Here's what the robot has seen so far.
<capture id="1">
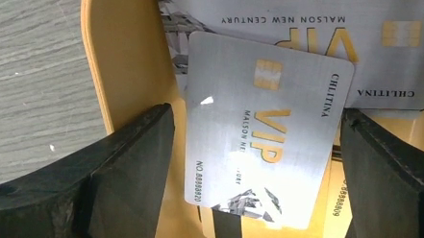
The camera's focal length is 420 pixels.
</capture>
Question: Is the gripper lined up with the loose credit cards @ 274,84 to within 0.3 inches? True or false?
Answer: false

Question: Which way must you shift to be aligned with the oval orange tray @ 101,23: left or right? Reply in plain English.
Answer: left

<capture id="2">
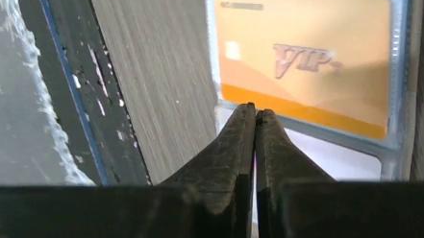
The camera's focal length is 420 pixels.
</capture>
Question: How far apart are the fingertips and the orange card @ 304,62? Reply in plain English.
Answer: About 1.4 inches from the orange card @ 304,62.

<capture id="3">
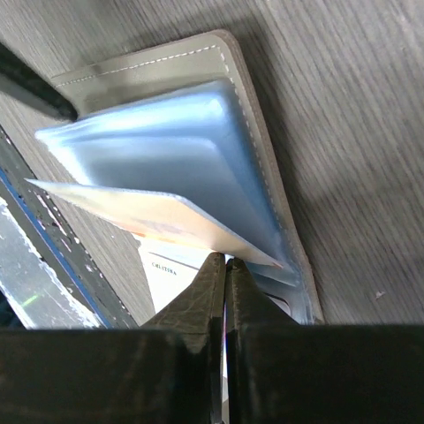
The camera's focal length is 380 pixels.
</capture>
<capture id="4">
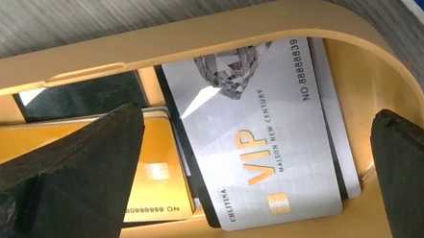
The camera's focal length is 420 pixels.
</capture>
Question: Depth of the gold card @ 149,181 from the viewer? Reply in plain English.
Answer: Around 7.0 inches.

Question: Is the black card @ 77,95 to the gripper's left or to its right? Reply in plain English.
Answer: Easy: left.

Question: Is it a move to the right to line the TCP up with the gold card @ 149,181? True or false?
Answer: false

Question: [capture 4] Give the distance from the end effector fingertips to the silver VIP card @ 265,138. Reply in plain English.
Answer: Distance is 0.8 inches.

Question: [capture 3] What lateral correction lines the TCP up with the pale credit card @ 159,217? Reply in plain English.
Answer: Probably 0.9 inches to the left.

